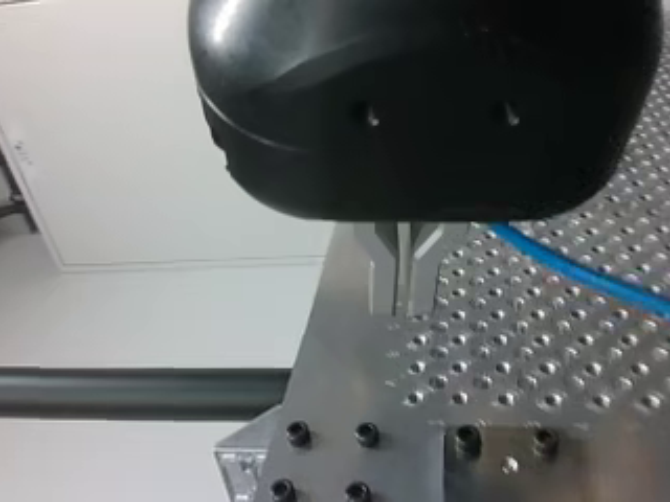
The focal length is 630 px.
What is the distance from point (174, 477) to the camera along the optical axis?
1.113 metres

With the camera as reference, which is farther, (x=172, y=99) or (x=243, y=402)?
(x=172, y=99)

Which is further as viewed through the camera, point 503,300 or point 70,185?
point 70,185

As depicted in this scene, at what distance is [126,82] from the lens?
1420mm

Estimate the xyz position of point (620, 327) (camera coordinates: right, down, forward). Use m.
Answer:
(0.141, 0.038, 0.309)

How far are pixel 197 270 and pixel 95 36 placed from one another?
604 mm

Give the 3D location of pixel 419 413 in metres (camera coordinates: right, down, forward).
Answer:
(0.038, 0.072, 0.279)

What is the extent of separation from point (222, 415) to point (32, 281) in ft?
5.178

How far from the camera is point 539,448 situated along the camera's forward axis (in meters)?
0.245

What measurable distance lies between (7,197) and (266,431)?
1878mm

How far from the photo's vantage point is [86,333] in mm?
1511

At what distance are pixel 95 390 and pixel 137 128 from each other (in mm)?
1210

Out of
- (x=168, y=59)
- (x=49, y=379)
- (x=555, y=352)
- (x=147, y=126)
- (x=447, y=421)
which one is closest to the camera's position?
(x=447, y=421)

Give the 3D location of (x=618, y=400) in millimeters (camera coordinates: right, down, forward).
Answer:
(123, 65, 270)

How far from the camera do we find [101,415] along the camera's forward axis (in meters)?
0.367

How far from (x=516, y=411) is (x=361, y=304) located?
0.111 metres

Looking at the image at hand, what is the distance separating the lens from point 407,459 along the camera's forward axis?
10.15 inches

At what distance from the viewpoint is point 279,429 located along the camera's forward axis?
281mm

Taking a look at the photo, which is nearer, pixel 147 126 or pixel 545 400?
pixel 545 400

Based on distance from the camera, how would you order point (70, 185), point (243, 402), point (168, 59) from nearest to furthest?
point (243, 402), point (168, 59), point (70, 185)

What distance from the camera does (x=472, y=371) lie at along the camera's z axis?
297 millimetres

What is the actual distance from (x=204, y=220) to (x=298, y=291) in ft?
0.992

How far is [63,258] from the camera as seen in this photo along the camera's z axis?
5.699 ft
